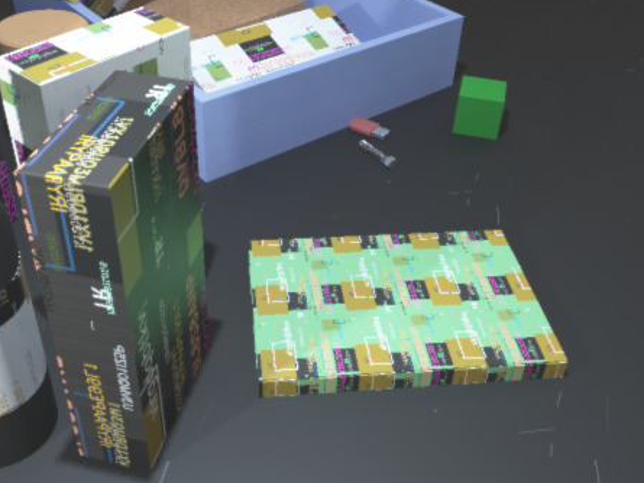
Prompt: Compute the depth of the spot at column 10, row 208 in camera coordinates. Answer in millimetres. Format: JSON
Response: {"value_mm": 560}

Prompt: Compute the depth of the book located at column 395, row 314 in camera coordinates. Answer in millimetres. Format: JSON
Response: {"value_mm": 490}

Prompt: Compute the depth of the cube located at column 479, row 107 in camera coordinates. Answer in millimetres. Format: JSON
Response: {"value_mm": 676}

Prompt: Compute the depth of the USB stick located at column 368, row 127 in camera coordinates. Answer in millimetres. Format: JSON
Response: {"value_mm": 683}

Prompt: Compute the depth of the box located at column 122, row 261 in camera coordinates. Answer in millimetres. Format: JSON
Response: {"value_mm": 317}

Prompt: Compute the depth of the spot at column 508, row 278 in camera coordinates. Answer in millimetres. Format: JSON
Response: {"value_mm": 523}

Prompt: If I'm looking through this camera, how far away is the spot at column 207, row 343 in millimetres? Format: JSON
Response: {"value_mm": 476}

